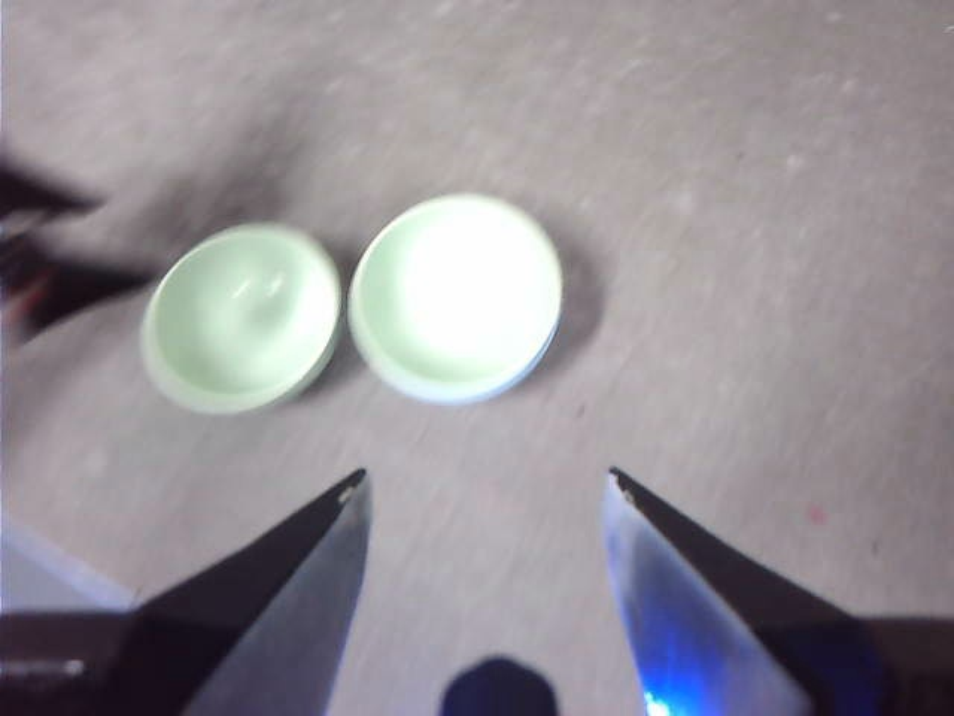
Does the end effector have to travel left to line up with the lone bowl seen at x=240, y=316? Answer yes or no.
Yes
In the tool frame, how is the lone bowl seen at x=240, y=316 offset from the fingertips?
Left 19.0 cm, then down 8.7 cm, then forward 37.9 cm
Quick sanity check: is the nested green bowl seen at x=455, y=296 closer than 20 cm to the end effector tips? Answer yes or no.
No
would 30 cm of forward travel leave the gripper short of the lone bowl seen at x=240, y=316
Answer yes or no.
Yes
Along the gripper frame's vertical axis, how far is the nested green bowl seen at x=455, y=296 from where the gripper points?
Down 6.7 cm
